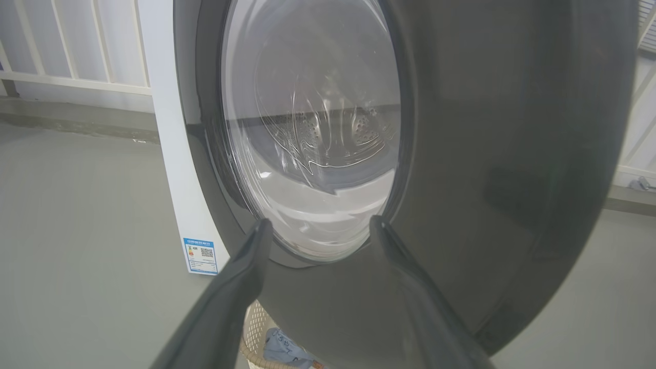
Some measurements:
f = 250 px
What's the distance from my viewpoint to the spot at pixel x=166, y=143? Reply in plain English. Measured from the camera, the spot at pixel x=166, y=143 is 44.5 centimeters away.
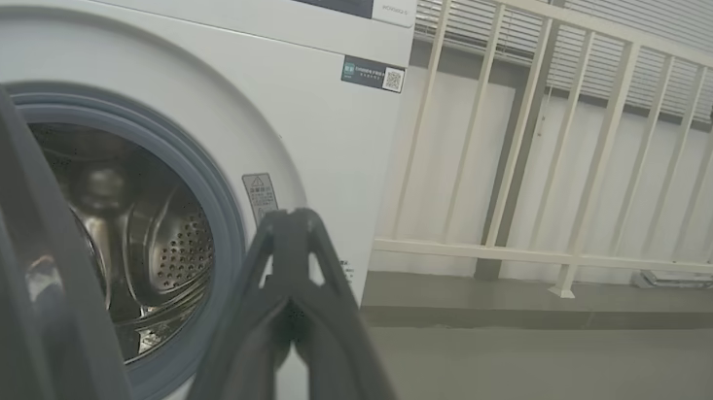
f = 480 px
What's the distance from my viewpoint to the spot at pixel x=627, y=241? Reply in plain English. Measured from the camera, the spot at pixel x=627, y=241 is 199.2 centimeters away.
